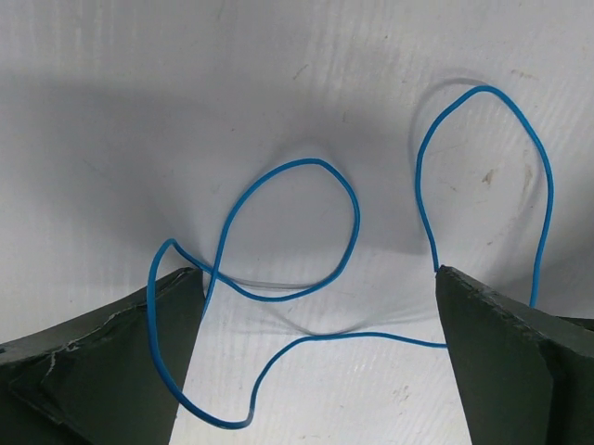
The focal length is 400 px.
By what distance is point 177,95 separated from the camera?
0.123 m

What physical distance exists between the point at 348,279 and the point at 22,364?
116 millimetres

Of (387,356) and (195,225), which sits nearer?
(195,225)

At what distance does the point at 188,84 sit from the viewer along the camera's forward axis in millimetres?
122

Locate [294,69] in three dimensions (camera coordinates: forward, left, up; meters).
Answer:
(0.122, 0.000, 0.046)

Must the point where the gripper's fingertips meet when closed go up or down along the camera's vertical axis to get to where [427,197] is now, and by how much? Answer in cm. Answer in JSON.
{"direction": "up", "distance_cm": 2.9}

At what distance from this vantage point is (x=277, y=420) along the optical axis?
0.198 m

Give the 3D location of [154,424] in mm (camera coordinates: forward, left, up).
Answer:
(109, 38, -54)

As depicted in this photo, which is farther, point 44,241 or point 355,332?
point 355,332

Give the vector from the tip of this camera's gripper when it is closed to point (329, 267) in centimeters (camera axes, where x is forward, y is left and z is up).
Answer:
(0.8, -0.4, 0.2)

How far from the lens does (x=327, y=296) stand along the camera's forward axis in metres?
0.164

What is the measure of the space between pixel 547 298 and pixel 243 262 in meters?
0.139

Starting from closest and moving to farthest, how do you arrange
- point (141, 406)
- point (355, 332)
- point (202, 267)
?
point (141, 406) < point (202, 267) < point (355, 332)

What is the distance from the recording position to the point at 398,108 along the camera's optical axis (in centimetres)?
13.0

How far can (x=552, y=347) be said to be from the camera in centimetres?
7.2

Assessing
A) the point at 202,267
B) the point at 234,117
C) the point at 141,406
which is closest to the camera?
the point at 141,406

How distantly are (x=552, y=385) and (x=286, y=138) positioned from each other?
0.321 ft

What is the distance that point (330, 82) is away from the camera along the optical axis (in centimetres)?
12.4

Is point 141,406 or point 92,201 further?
point 92,201

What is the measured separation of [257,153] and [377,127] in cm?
4.0

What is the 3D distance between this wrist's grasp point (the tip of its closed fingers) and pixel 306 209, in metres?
0.025

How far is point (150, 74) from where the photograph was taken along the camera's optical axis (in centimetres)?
11.9

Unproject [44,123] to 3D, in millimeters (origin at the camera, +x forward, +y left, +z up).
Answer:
(123, 75, 29)

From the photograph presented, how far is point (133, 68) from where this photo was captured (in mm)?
118

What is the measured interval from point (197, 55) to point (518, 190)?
122mm

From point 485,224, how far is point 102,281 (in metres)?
0.147

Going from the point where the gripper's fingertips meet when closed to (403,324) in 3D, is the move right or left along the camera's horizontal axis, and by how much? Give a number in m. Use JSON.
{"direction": "right", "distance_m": 0.039}
